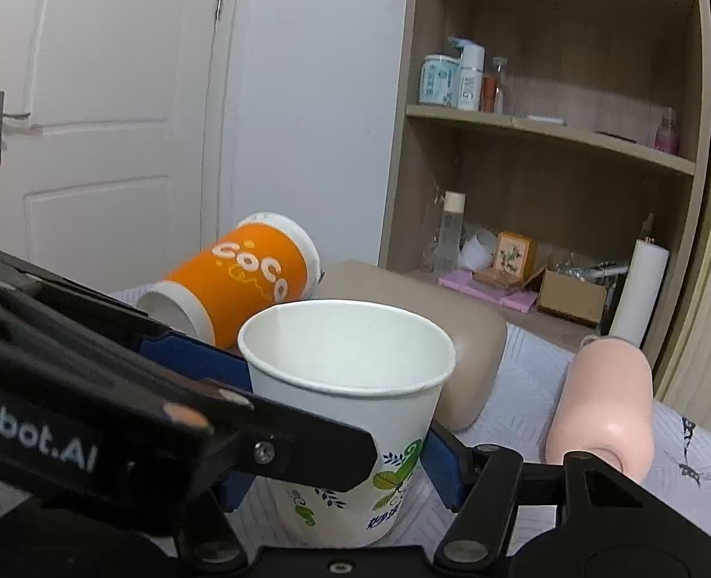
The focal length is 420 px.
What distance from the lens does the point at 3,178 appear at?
802 mm

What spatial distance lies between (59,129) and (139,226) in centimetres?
42.4

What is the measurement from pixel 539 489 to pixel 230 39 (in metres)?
1.549

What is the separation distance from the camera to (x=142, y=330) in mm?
135

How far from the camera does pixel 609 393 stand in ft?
0.577

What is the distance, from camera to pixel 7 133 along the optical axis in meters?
0.774

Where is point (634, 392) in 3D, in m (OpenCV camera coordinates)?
(0.145, 0.049, 0.178)

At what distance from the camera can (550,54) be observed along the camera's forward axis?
0.700m

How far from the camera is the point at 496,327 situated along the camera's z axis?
207 millimetres

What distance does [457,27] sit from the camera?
2.311ft

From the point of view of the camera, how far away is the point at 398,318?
0.142m

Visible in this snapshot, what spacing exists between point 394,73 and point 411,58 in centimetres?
42.8

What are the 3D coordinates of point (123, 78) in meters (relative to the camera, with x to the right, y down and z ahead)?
(-0.674, -0.651, 1.001)

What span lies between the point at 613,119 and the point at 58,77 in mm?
1348

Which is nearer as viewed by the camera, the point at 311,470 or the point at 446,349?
the point at 311,470

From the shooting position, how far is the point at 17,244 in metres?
0.884

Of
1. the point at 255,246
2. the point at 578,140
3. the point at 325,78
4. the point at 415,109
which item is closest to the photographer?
the point at 255,246

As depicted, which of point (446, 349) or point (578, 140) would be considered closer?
point (446, 349)

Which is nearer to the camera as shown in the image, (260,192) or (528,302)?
(528,302)

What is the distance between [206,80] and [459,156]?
0.913 metres

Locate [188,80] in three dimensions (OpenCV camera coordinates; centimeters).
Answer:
(-53.1, -69.6, 117.7)

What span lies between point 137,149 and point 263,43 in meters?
0.539

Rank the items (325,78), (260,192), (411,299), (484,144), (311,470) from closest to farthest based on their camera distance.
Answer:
(311,470) → (411,299) → (484,144) → (325,78) → (260,192)
